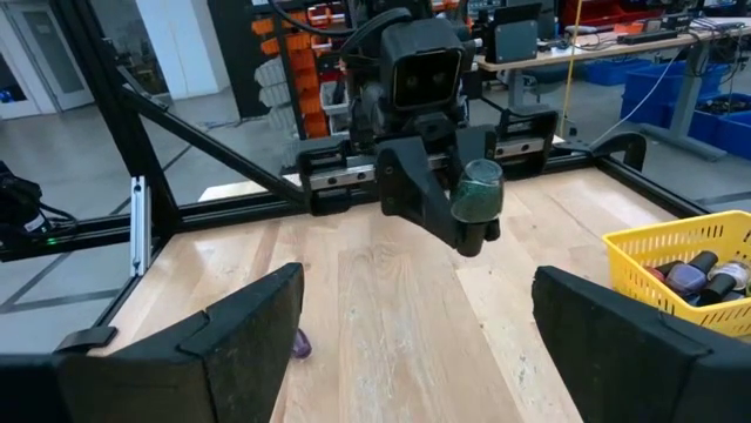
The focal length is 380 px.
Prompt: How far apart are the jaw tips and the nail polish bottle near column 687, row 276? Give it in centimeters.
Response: Roughly 36.0 cm.

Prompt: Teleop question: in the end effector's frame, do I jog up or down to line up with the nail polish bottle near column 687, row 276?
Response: Down.

